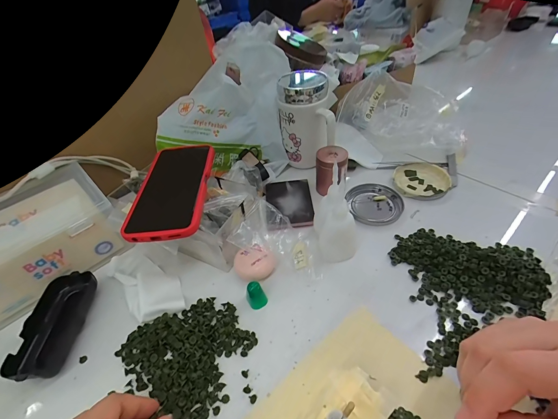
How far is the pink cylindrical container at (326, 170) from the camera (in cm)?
41.3
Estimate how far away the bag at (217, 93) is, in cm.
44.0
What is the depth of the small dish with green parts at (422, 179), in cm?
42.4
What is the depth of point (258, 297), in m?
0.291
